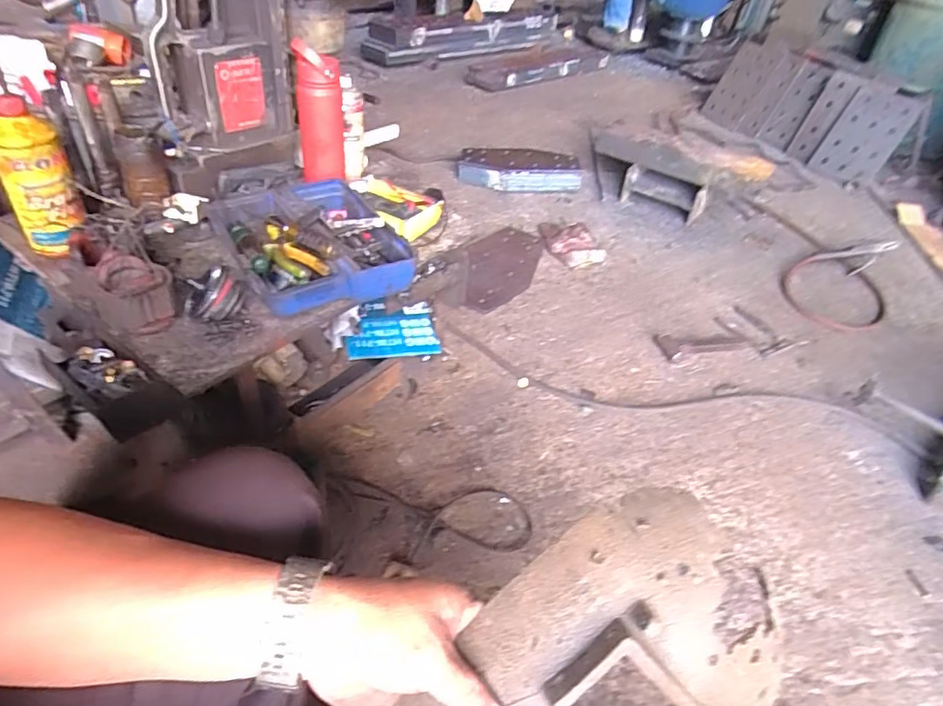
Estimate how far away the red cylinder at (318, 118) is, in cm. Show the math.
Opposite edges: (303, 41), (316, 181)
True size ≈ 25.4 cm
Apparent size = √((316 - 303)² + (181 - 41)²) = 141 px
Focal length ≈ 570 px
Distance from the camera = focal length · true size / apparent size = 570 · 25.4 / 141 = 102.7 cm
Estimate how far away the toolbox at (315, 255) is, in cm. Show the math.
Opposite edges: (239, 271), (407, 242)
True size ≈ 27.0 cm
Apparent size = √((407 - 239)² + (271 - 242)²) = 170 px
Distance from the camera = focal length · true size / apparent size = 570 · 27.0 / 170 = 90.5 cm
